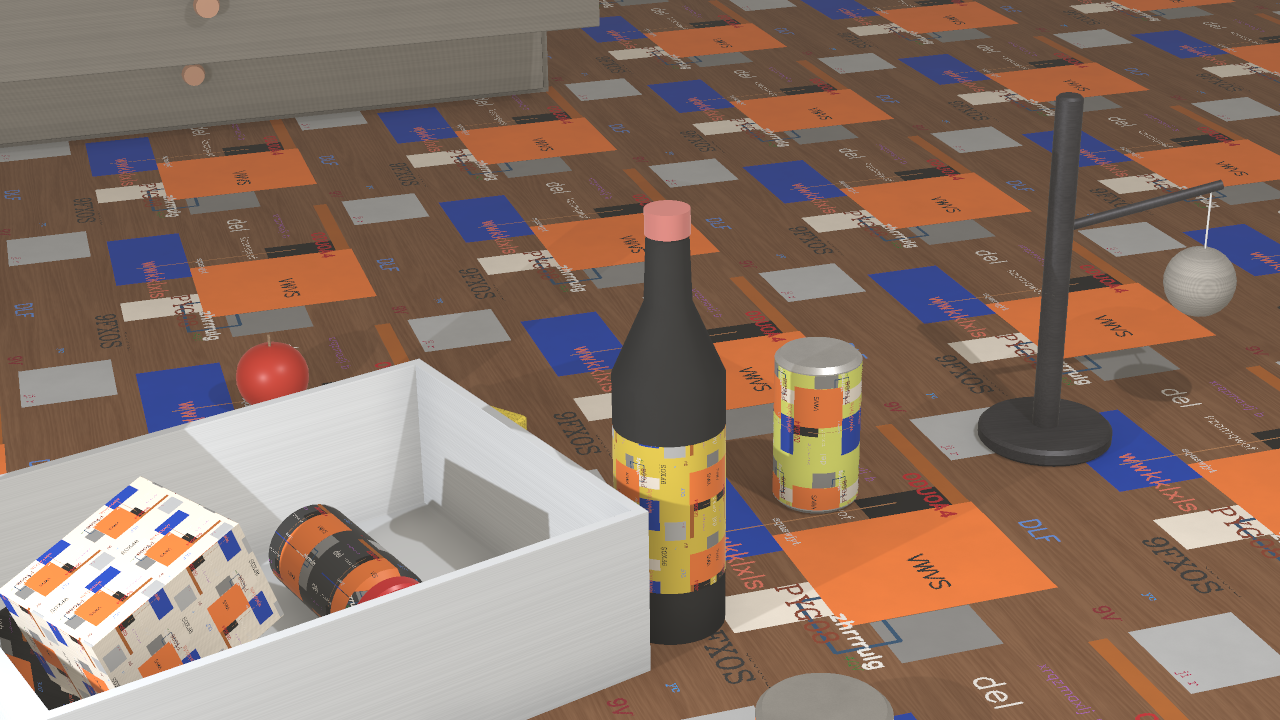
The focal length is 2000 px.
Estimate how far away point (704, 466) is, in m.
1.314
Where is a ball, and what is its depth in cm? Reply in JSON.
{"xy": [1199, 281], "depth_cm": 157.6}
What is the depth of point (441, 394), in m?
1.475
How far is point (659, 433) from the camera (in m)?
1.297
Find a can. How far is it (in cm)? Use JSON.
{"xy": [816, 424], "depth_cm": 149.3}
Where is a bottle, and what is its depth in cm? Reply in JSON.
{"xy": [674, 436], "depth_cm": 129.7}
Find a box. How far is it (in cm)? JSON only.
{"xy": [140, 592], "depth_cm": 113.9}
